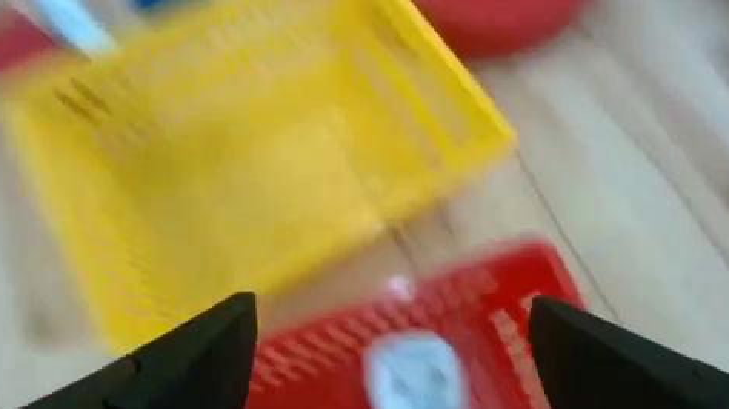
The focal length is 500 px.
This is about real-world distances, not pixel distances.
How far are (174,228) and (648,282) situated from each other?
21.2 cm

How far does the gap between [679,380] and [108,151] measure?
22.4 cm

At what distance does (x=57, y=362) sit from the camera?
194 mm

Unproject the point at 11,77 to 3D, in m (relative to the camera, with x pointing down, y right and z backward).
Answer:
(-0.057, -0.160, -0.223)

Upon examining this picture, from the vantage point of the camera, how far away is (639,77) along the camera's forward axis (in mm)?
266

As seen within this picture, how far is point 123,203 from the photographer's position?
0.710ft

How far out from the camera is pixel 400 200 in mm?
167

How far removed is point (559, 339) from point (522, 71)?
19.8 cm

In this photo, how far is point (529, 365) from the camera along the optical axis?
20.1 cm

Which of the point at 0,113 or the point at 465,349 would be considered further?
the point at 0,113

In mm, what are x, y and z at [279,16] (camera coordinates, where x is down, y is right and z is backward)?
(-79, -36, -212)

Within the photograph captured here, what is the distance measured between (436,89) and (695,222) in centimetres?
14.4

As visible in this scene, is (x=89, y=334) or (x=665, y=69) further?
(x=665, y=69)

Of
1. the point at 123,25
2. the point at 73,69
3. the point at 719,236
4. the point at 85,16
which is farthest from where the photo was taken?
the point at 123,25

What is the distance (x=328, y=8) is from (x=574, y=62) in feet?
0.44

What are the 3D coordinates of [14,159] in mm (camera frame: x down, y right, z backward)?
(-21, -161, -225)

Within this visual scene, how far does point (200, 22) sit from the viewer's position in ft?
0.66

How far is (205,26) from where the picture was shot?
20.3 centimetres

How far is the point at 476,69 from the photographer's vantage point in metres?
0.26

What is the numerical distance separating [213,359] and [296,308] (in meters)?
0.13

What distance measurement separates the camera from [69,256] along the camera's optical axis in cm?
15.8

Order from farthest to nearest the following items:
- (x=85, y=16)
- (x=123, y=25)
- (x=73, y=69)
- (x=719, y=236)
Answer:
(x=123, y=25) > (x=719, y=236) > (x=85, y=16) > (x=73, y=69)

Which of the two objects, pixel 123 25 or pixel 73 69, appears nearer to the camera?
pixel 73 69
